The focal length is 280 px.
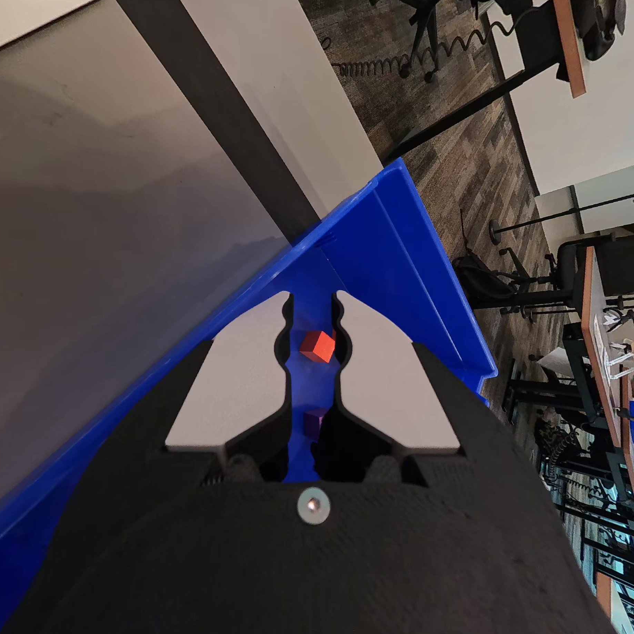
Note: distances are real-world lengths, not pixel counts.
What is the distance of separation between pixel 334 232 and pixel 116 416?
0.665ft

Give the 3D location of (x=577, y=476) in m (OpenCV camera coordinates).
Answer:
(3.286, 2.002, 3.565)

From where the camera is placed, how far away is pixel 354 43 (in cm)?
148.6

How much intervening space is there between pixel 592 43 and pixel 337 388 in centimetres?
161.8

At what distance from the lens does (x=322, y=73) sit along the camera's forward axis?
0.942 ft

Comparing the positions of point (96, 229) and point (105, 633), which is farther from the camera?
point (96, 229)

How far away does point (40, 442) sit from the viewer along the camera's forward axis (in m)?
0.139

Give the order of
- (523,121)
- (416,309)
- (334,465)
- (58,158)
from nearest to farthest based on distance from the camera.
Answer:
(58,158)
(334,465)
(416,309)
(523,121)

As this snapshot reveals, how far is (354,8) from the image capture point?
151.1 centimetres

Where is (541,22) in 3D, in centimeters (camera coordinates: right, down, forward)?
(71.6, -94.2, 87.3)

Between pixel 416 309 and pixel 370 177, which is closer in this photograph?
pixel 416 309

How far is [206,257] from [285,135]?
0.143 metres

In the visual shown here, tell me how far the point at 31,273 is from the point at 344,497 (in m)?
0.185

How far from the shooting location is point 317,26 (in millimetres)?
1312

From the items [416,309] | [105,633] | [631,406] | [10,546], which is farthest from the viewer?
[631,406]

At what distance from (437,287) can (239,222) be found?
16.9cm

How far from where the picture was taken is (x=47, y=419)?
0.142 metres

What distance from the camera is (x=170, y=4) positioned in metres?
0.192

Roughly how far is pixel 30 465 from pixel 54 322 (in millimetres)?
71

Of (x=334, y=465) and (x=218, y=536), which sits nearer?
(x=218, y=536)

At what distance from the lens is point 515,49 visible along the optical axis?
292.4 centimetres

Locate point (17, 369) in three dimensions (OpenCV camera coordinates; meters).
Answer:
(-0.147, 0.025, 0.136)

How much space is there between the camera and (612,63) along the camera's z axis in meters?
2.622
